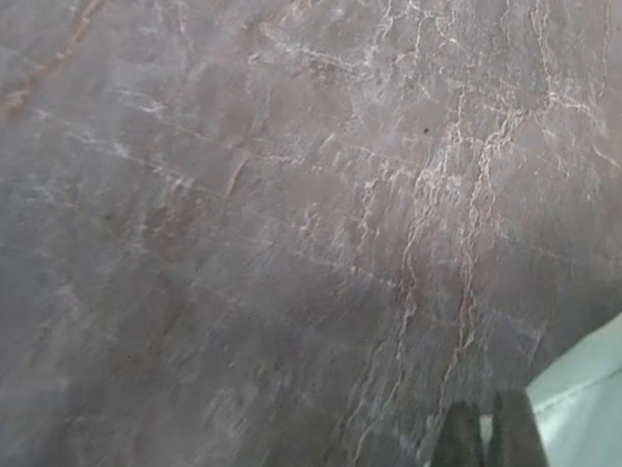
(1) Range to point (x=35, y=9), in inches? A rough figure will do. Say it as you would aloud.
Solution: Six inches
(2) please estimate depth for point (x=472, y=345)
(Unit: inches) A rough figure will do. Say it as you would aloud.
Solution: Seven inches
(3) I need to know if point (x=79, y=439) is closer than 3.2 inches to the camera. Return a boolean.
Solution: False
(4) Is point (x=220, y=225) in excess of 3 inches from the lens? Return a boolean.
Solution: True
